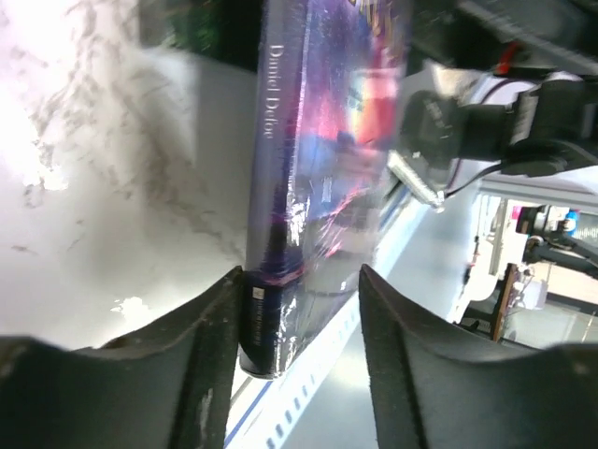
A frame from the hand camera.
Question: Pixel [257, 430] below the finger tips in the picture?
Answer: yes

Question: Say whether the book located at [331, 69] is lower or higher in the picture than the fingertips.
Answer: higher

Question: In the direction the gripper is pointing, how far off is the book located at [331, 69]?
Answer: 4.8 cm

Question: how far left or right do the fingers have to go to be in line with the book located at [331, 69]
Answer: right by 1.2 cm

